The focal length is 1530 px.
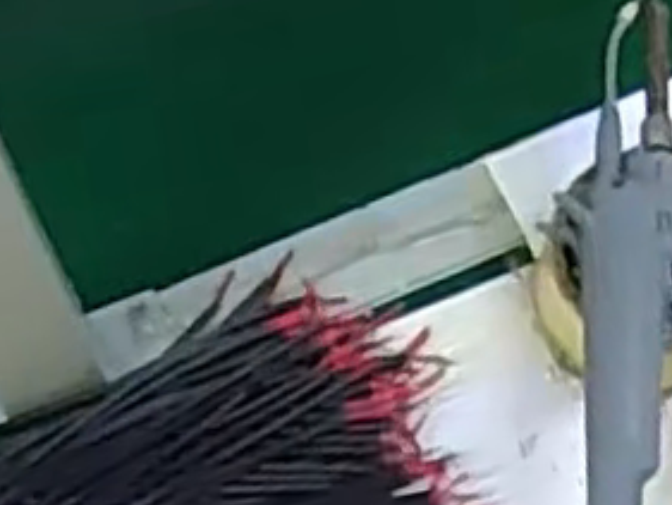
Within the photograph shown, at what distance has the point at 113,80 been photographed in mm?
758

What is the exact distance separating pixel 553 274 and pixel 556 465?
0.07 metres

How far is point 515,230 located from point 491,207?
0.01m

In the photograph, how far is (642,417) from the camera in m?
0.52

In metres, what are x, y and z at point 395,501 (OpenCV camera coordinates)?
(0.022, 0.094, 0.576)

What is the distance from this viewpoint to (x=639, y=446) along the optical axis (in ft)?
1.70

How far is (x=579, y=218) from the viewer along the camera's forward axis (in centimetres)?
55.9

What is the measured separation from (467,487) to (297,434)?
6.7cm

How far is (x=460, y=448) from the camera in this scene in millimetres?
599

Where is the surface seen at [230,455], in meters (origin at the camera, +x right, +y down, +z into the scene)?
(-0.039, 0.076, 0.568)

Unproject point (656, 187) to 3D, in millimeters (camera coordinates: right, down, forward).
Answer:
(117, -23, 565)

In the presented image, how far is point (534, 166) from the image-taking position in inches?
25.05

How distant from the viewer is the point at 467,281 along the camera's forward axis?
615mm

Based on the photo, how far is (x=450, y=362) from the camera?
596 mm

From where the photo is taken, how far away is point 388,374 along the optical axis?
58.8 centimetres
